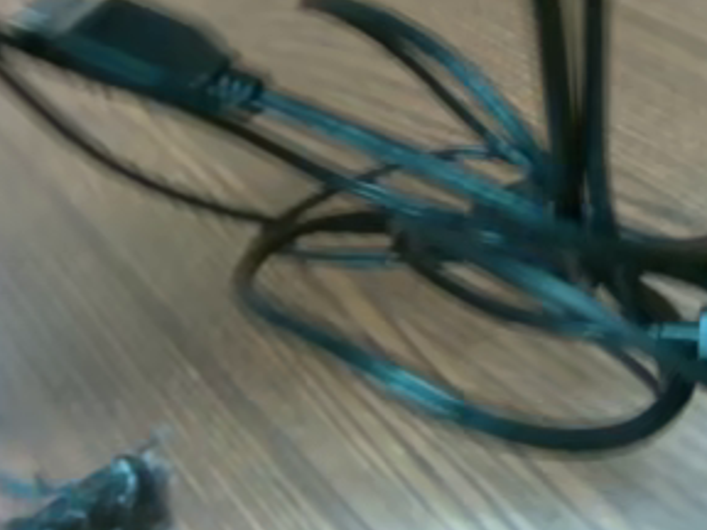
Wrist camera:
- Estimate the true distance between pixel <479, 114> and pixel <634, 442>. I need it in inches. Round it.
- They're about 7 inches apart.
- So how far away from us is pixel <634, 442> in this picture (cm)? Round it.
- Estimated at 31 centimeters.
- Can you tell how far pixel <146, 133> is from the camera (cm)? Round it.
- Around 49 centimeters.
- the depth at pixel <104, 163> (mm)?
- 490 millimeters or so.
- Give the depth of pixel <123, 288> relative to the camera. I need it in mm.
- Its depth is about 438 millimeters.
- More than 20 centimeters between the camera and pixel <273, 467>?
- yes
